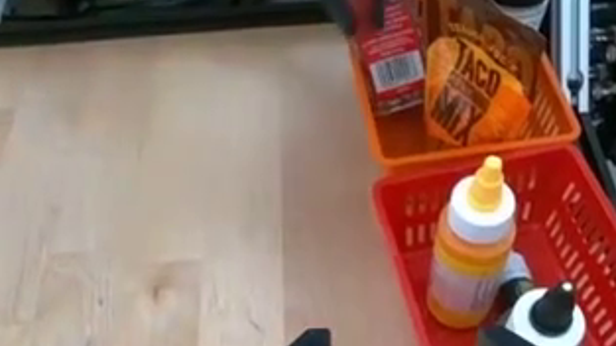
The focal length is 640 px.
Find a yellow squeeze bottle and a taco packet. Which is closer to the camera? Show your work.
Yellow squeeze bottle: at (471, 246), depth ~ 27.4 cm
Taco packet: at (465, 85), depth ~ 35.0 cm
Comparison: 27.4 < 35.0
Closer: yellow squeeze bottle
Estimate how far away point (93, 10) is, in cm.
47.8
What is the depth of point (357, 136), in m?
0.421
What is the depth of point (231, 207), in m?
0.394
